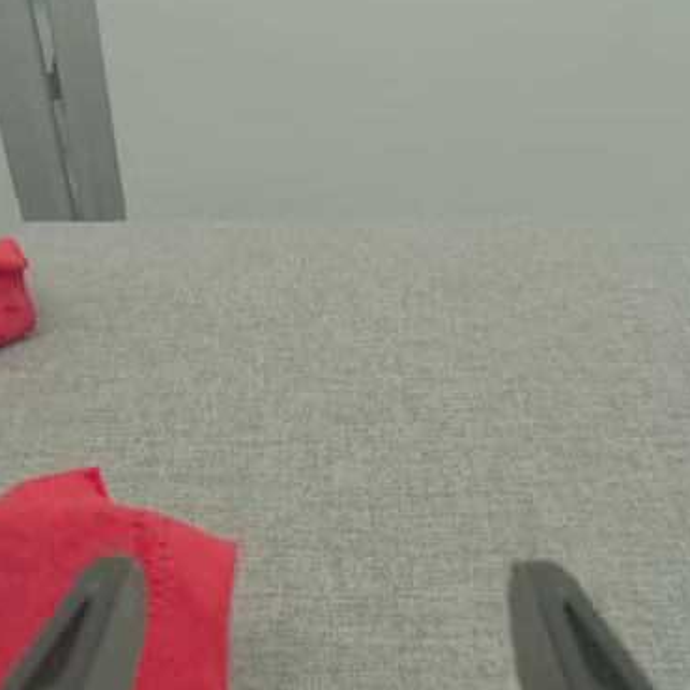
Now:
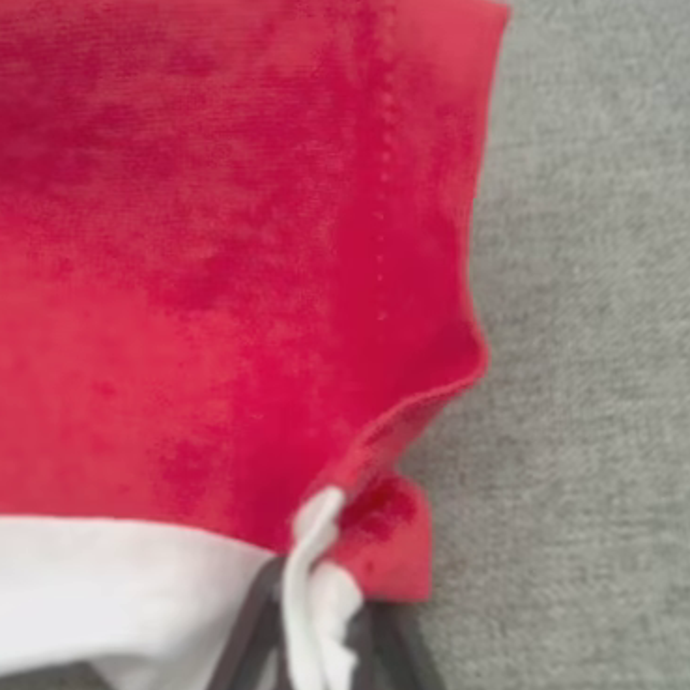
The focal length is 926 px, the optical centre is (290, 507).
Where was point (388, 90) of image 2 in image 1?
[158, 597]
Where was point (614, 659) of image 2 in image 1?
out of view
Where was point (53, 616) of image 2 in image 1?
out of view
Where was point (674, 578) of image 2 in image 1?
out of view
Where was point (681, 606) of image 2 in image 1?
out of view
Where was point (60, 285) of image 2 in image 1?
out of view
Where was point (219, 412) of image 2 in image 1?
out of view
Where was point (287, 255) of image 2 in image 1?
out of view
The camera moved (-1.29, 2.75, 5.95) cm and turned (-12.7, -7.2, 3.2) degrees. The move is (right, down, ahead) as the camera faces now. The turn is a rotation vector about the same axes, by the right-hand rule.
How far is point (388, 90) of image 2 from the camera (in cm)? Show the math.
Same point in image 1: (158, 597)
Lens distortion: small
Without the rotation = (158, 597) rotated by (12.7, 7.2, -3.2) degrees = (275, 395)
Disparity in y = 395 - 90 = 305 px
Pixels from centre = 395 - 507 = -112 px
Depth = (focal length · move down - pixels from centre · move ahead) / disparity = (926 · 2.75 - (-112) · 5.95) / 305 = (2546.5 - (-666.4)) / 305 = 3212.9 / 305 = 10.5 cm
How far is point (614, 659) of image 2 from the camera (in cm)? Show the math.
Same point in image 1: out of view, so can't triangulate
Depth by eye ≈ 8.8 cm
